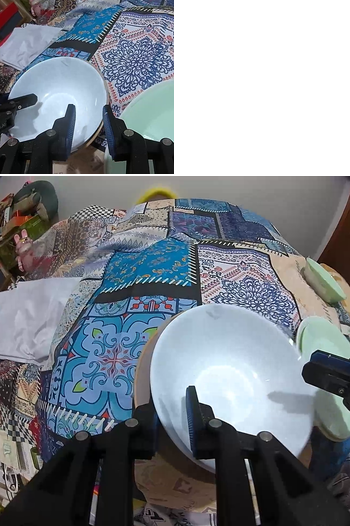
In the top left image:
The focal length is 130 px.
Identify whichever of the folded white cloth seen at (28,44) and the patterned cloth seen at (140,56) lies farther from the camera. Answer in a sentence. Answer: Depth comparison of the folded white cloth seen at (28,44) and the patterned cloth seen at (140,56): the farther is the folded white cloth.
Report the depth value at the point at (6,119). Answer in a sentence. Answer: The scene depth at the point at (6,119) is 11.5 centimeters.
I'd like the distance from the camera to the white bowl seen at (57,85). Answer in a sentence. Answer: The camera sees the white bowl seen at (57,85) at a depth of 20.1 centimeters.
Quick one: the point at (15,67) nearer the lens than the point at (59,101)? Answer: no
Camera-wise, the point at (132,106) or the point at (155,61), which is closer? Answer in a sentence. Answer: Between the point at (132,106) and the point at (155,61), the one that comes first in depth is the point at (132,106).
